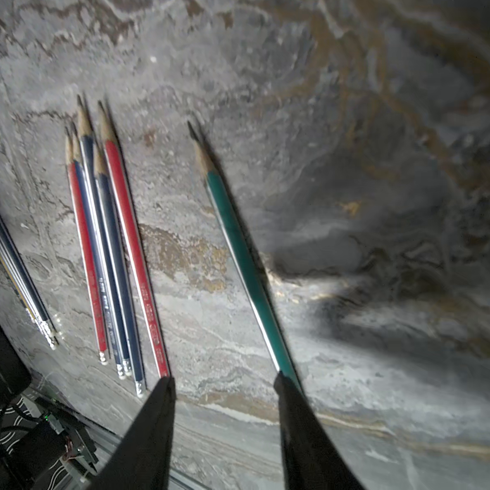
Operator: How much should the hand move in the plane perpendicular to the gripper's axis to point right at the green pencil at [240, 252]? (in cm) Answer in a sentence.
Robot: Getting the TCP in line with the green pencil at [240, 252] takes 0.3 centimeters to the right and 3.4 centimeters up.
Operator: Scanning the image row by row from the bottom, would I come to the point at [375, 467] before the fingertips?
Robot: Yes.
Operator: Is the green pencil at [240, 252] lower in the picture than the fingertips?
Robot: No.
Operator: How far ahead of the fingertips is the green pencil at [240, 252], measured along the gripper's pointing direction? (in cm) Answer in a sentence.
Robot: The gripper's remaining advance to be level with the green pencil at [240, 252] is 3.2 centimeters.
